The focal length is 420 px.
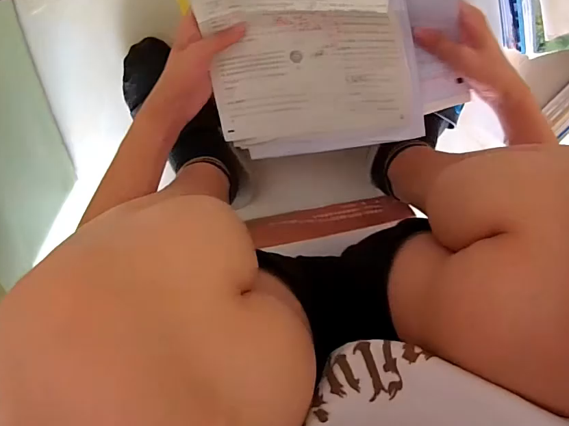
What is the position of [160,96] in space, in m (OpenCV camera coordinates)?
(-0.129, -0.119, 0.410)

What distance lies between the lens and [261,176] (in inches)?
24.31

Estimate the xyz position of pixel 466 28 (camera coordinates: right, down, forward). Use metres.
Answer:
(0.189, -0.189, 0.377)

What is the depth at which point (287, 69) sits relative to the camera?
17.31 inches

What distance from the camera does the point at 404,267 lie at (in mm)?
337

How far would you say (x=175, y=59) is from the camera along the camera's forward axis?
1.326 feet

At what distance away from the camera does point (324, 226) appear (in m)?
0.610

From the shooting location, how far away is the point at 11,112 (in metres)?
0.417

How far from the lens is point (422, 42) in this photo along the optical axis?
0.402 m

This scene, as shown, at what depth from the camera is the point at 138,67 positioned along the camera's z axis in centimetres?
50.6

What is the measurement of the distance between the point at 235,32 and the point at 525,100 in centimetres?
31.0

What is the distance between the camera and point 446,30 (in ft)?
1.260

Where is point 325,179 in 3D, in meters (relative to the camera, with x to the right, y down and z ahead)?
(0.062, -0.051, 0.631)
